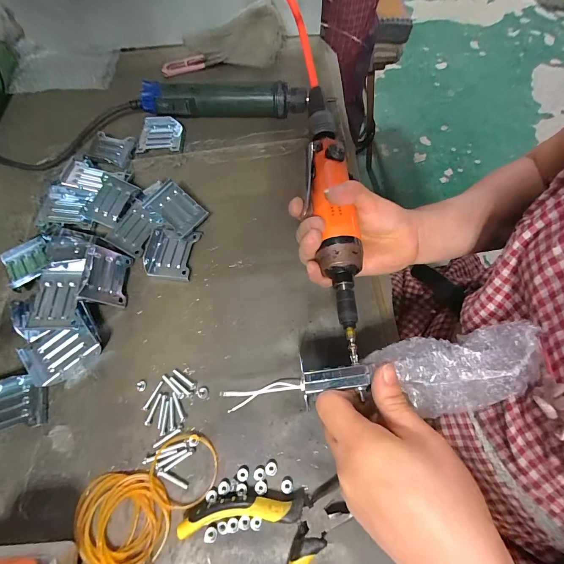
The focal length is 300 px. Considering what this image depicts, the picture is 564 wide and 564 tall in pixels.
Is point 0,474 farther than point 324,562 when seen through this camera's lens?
Yes

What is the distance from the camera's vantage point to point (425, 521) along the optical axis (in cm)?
14.8

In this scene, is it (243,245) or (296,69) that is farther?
(296,69)

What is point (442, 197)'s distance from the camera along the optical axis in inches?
50.36

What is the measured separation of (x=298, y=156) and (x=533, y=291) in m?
0.288

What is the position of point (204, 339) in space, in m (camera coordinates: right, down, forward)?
(-0.076, 0.057, 0.294)

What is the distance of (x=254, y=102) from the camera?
401 millimetres

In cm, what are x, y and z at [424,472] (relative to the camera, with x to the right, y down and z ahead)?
(7.4, 10.0, 15.7)

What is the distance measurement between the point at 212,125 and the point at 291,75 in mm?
166

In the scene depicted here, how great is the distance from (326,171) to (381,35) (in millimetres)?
874

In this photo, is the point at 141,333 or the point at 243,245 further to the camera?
the point at 243,245

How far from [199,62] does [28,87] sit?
0.264 m

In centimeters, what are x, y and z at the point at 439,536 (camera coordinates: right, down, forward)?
(7.5, 12.2, 14.3)

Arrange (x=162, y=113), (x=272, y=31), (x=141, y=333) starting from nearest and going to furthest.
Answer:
(x=141, y=333), (x=162, y=113), (x=272, y=31)

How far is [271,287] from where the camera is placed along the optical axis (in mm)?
310

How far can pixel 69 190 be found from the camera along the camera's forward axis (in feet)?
1.161

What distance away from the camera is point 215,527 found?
0.230 meters

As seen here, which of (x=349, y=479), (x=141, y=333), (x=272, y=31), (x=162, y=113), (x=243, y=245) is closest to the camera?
(x=349, y=479)

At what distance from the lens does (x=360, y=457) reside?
0.556 feet

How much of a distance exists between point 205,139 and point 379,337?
0.340 meters

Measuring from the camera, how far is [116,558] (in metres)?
0.226

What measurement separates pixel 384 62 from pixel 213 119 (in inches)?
31.70

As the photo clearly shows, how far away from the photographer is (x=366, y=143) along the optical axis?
124.4cm
